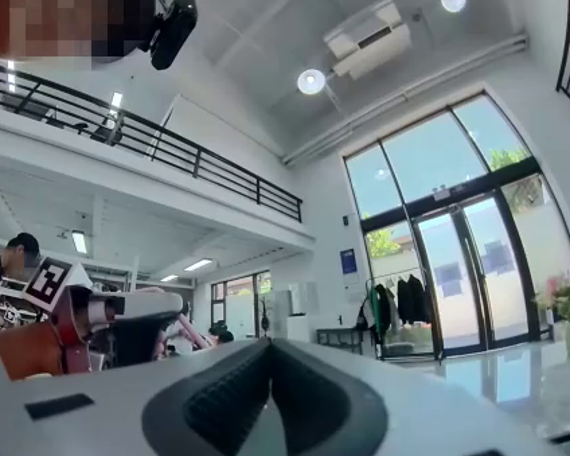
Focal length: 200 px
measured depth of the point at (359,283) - 3.38m
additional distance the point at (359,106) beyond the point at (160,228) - 0.69m
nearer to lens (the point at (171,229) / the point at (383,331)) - the point at (383,331)
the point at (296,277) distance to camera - 4.20m
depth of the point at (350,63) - 3.13m
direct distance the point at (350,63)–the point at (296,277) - 4.34m
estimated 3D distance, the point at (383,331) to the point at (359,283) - 0.90m
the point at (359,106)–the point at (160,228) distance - 4.59m
